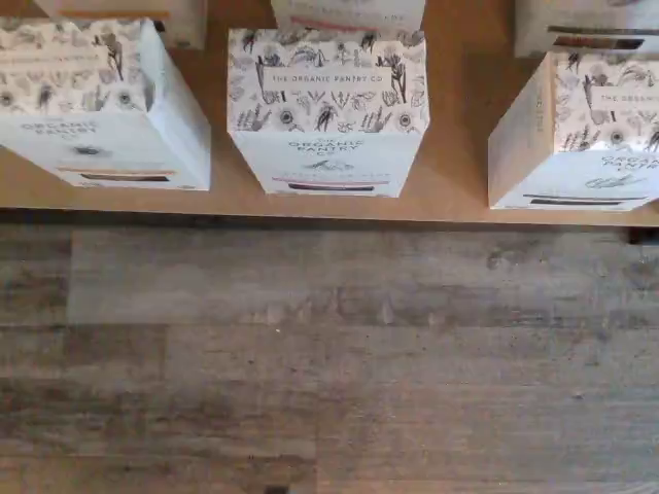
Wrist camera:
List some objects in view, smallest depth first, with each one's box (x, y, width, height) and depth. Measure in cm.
- white patterned box: [489, 52, 170, 159]; 36.5 cm
- white patterned box: [0, 19, 210, 171]; 37.2 cm
- white patterned box: [228, 30, 202, 167]; 37.2 cm
- white patterned box: [515, 0, 144, 57]; 50.2 cm

